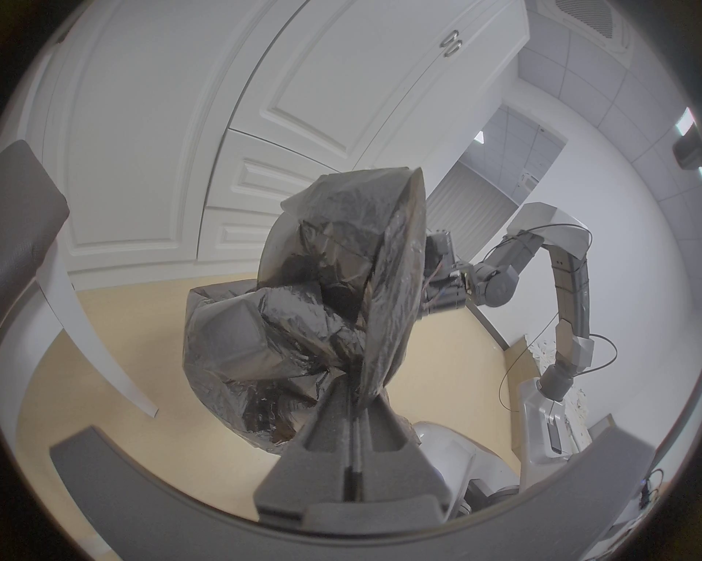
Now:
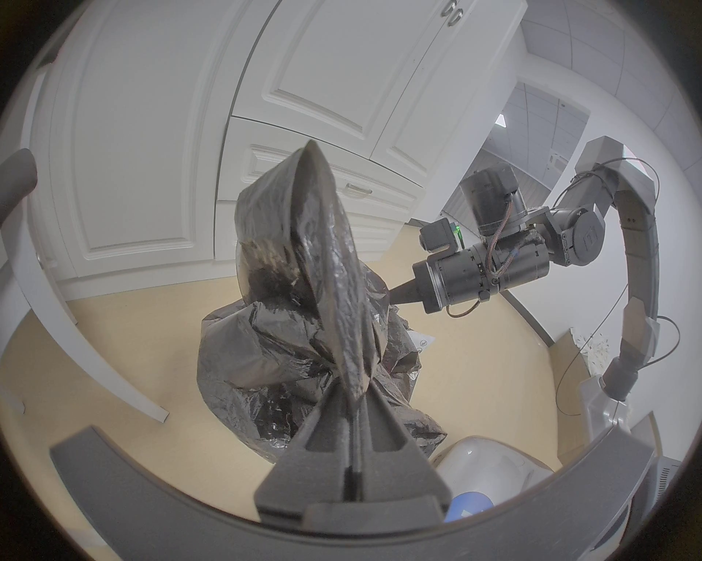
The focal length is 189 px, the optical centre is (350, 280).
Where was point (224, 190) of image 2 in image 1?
[213, 198]
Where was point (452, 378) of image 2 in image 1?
[411, 375]
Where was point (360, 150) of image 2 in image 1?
[341, 167]
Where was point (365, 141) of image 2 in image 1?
[347, 159]
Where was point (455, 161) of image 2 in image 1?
[430, 173]
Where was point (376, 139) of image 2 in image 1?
[357, 158]
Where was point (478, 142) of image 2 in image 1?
[454, 157]
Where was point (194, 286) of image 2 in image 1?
[175, 284]
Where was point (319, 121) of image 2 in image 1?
[308, 140]
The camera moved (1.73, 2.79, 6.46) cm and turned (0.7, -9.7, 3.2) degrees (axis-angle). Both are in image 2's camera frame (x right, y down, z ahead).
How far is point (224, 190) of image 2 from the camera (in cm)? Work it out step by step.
In image 1: (213, 198)
Lens distortion: too large to triangulate
Depth ≈ 35.0 cm
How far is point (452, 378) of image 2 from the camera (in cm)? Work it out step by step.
In image 1: (411, 375)
Lens distortion: too large to triangulate
Depth ≈ 60.6 cm
